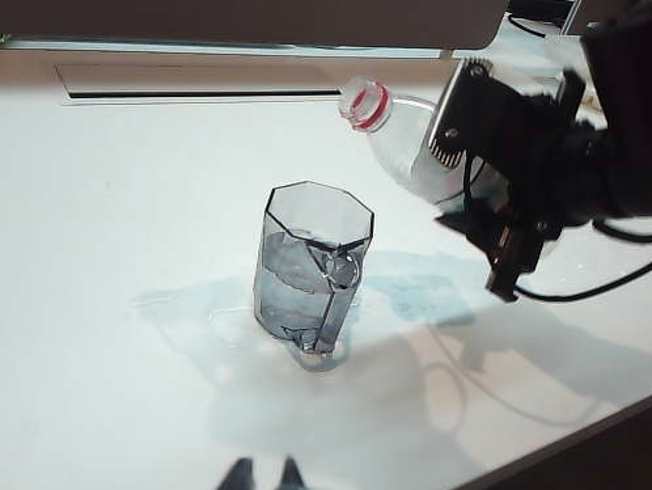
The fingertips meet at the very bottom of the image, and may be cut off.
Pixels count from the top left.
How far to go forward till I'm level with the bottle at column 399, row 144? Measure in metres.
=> 0.333 m
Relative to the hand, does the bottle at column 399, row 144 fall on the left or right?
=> right
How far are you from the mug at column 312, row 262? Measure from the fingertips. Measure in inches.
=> 12.1 in
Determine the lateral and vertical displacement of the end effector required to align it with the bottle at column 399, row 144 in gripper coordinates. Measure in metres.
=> 0.058 m right; 0.061 m down
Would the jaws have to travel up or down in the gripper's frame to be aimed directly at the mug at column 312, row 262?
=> down
